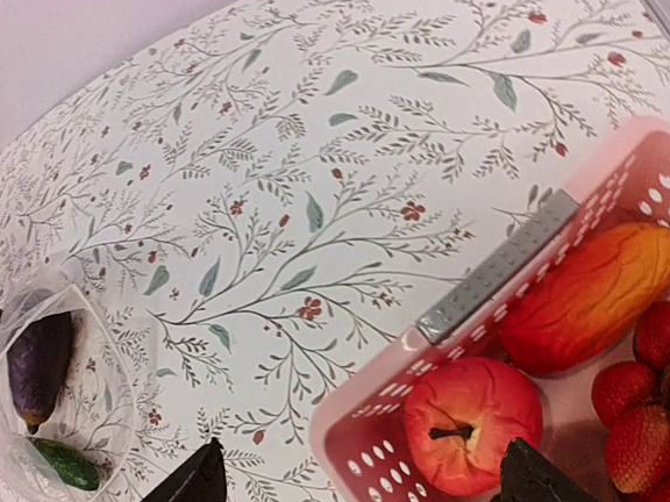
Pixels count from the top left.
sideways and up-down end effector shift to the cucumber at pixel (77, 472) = 24.7 cm to the left / 18.9 cm down.
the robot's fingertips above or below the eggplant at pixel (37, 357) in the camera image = Below.
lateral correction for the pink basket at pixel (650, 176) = Right.
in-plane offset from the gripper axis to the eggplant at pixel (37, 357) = 30.2 cm to the left / 11.5 cm down.
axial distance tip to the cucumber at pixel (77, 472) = 9.0 cm.
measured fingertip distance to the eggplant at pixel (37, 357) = 35.9 cm.
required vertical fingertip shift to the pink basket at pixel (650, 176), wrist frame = 5.9 cm up.
